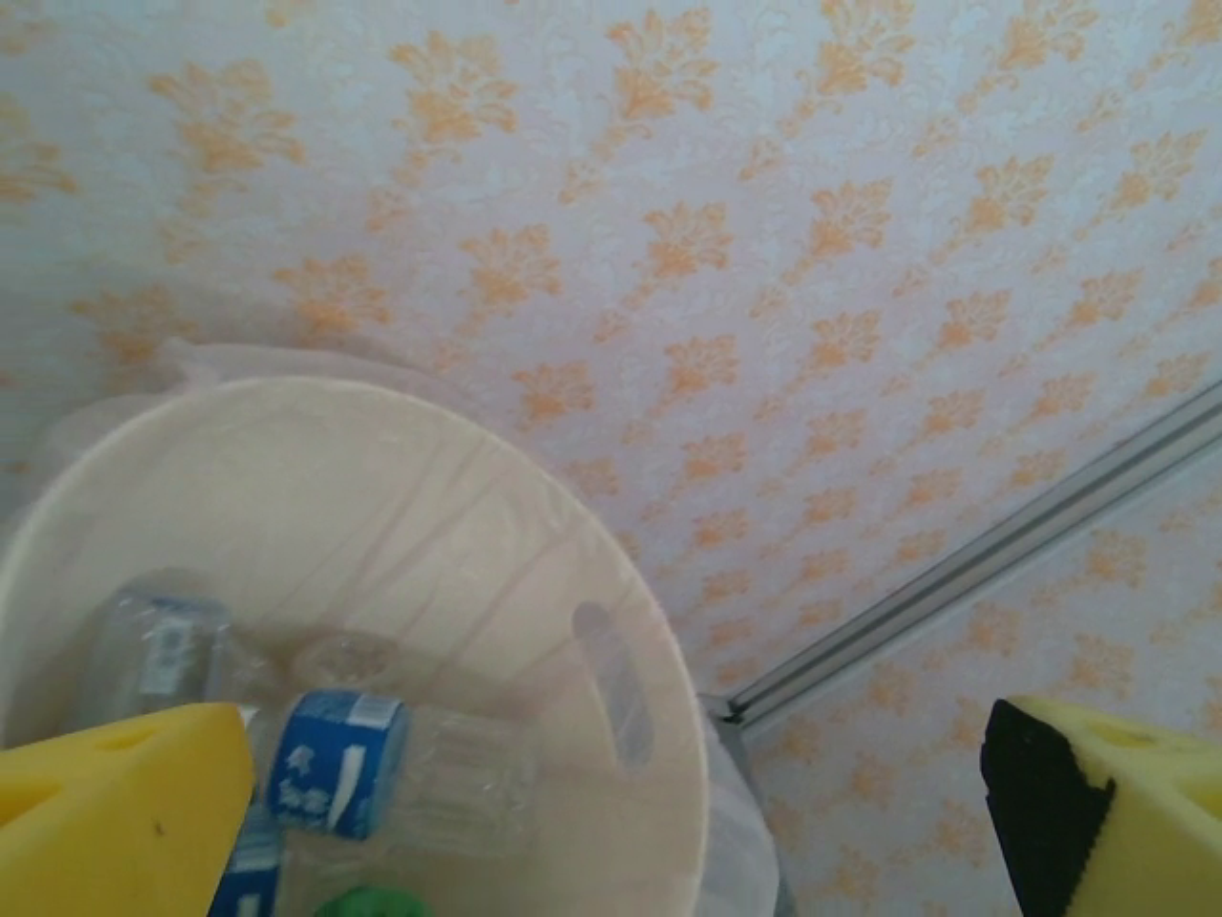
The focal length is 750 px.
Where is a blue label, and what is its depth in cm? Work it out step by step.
Location: (333, 774)
Edge pixels: (279, 746), (395, 776)
Size in the image = sqrt((395 - 279)^2 + (776 - 746)^2) = 120 px
Real size: about 5.4 cm
Depth = focal length * real size / size in the image = 750 * 5.4 / 120 = 33.8 cm
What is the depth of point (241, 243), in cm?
35.1
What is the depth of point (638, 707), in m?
0.356
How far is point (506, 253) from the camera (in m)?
0.386
